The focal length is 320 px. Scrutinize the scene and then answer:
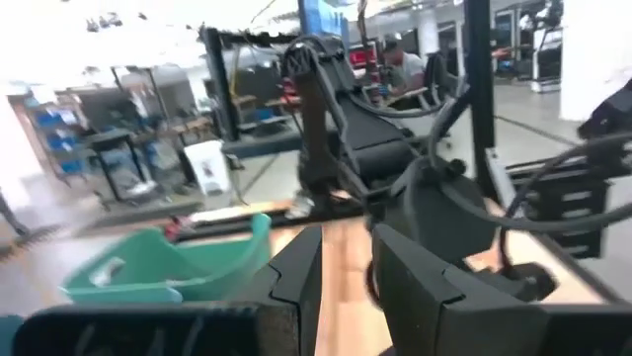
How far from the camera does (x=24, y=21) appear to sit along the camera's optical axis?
4.038 m

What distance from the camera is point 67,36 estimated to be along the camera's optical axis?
4.199 m

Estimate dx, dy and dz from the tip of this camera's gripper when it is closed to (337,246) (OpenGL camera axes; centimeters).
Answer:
(2.5, -10.7, -50.4)

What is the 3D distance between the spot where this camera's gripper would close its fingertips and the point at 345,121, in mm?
254

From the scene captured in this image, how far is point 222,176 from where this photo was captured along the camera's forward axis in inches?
157.50

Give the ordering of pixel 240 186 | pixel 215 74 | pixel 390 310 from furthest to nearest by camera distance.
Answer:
pixel 240 186, pixel 215 74, pixel 390 310

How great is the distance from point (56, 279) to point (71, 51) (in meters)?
3.256

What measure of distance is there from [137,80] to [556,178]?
16.801 feet

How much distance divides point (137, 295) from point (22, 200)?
5.581m

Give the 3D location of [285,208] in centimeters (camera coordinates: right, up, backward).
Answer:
(-8.4, -6.9, -81.5)

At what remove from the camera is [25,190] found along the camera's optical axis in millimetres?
4454

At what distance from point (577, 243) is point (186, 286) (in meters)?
0.771

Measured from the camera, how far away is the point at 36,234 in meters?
3.723

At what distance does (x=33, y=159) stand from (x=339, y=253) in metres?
5.838

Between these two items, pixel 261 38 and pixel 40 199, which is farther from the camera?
pixel 40 199

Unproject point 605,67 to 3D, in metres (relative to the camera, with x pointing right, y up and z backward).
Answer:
(2.913, 1.149, -3.213)

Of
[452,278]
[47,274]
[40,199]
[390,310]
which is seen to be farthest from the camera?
[40,199]

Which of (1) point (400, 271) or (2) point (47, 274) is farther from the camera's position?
(2) point (47, 274)

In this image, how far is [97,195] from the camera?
15.649ft

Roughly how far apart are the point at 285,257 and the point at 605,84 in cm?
443.3

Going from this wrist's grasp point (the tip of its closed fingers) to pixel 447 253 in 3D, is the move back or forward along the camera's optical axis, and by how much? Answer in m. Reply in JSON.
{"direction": "forward", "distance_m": 0.105}

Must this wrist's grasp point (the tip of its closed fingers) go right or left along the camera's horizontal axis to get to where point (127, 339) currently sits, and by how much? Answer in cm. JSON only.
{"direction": "left", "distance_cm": 3.1}

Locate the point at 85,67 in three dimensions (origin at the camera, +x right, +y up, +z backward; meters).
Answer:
(-3.220, 1.561, -4.361)

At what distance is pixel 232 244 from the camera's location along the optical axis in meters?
0.558

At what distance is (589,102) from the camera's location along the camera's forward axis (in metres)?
3.388

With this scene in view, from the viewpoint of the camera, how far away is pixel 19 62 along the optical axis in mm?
4211

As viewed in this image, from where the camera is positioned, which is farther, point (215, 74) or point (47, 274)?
point (47, 274)
